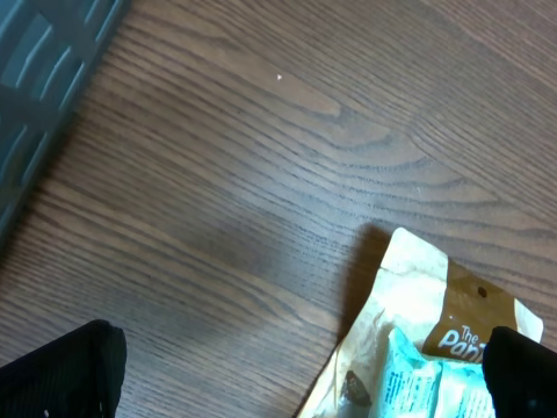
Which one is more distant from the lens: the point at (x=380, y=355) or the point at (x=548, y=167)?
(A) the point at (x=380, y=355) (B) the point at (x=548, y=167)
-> B
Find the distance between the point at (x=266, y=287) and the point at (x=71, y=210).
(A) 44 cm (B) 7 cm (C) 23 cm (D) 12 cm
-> D
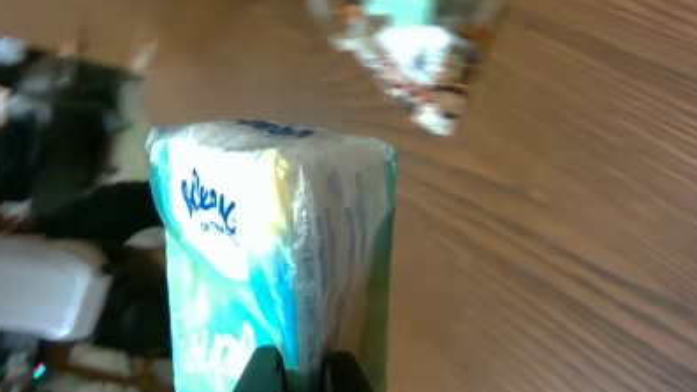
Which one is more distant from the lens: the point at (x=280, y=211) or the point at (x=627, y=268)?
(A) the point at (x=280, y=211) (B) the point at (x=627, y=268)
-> B
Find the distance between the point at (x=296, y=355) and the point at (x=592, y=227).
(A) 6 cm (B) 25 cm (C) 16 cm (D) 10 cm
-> B
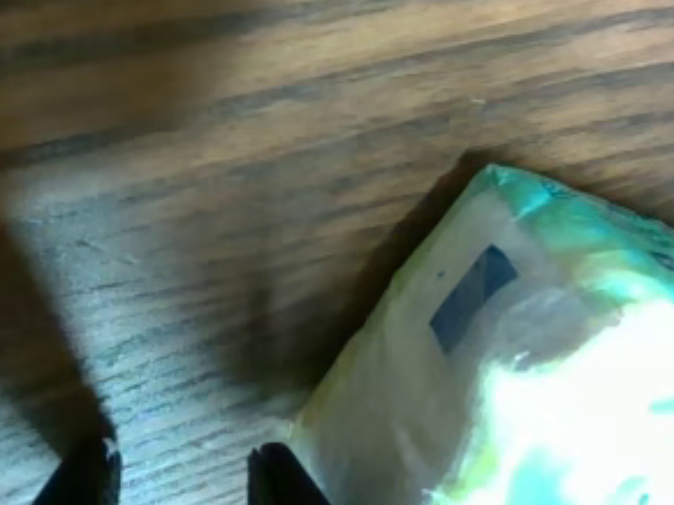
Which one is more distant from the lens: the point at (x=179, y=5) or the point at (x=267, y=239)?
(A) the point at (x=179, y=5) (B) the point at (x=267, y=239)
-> B
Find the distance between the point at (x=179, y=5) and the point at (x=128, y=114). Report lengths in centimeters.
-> 1 cm
